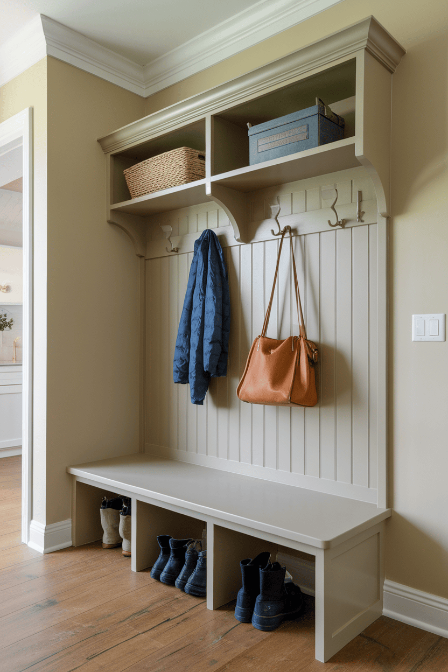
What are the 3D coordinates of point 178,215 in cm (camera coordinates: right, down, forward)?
(-24, -65, 272)

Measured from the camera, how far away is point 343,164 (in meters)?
1.98

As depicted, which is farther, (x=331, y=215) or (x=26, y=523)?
(x=26, y=523)

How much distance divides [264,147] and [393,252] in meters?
0.66

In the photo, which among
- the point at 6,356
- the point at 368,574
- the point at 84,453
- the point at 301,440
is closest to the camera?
the point at 368,574

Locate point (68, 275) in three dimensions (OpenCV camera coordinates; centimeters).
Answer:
(-78, -30, 255)

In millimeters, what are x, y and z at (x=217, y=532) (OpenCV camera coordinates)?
(-26, 746, 1932)

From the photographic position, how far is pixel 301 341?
6.78 ft

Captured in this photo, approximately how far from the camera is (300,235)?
7.19ft

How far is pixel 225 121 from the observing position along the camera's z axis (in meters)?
2.27

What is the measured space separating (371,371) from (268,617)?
0.97 metres

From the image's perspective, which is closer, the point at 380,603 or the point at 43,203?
the point at 380,603

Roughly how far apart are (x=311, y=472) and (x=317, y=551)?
0.53 metres

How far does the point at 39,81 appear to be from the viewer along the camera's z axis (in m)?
2.52

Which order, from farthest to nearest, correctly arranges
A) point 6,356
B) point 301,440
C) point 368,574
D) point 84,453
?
point 6,356 → point 84,453 → point 301,440 → point 368,574

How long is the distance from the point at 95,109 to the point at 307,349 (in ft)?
5.64

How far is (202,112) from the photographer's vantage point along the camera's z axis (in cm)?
223

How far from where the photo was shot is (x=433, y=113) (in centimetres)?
183

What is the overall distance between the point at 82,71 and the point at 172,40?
486 millimetres

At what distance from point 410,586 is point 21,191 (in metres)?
4.42

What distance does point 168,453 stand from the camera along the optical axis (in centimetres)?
275

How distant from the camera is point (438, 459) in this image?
5.96ft
